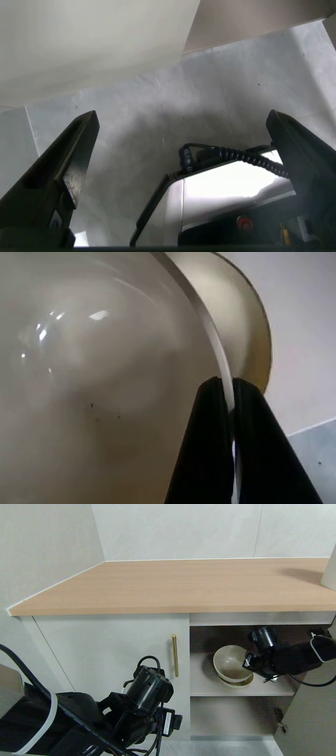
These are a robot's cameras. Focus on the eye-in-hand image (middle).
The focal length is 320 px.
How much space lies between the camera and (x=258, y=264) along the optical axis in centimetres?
22.2

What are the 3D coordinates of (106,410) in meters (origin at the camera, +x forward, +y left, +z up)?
(0.199, 0.036, -0.020)

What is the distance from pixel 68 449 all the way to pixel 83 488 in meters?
0.026

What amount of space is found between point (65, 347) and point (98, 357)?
20 millimetres

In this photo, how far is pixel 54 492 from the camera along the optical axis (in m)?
0.180

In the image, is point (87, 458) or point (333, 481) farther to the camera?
point (333, 481)

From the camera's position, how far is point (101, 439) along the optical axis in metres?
0.197

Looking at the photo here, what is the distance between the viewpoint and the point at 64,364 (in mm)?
202

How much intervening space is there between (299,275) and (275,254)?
0.072ft

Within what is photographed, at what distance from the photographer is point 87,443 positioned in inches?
7.75

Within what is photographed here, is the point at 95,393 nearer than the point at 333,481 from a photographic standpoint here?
Yes

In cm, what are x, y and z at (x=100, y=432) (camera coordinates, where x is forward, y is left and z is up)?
(19.8, 4.0, -3.3)

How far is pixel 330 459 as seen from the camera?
1.809 feet

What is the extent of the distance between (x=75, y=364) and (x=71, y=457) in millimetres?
55

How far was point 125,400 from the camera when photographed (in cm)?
19.4

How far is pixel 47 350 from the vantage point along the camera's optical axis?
20.0 cm

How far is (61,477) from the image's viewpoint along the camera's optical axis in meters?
0.186

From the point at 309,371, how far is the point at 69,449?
158 millimetres

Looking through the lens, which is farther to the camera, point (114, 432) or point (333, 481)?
point (333, 481)

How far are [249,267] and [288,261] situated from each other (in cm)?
2.7

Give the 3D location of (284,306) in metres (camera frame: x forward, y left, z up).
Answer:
(0.215, -0.079, 0.048)
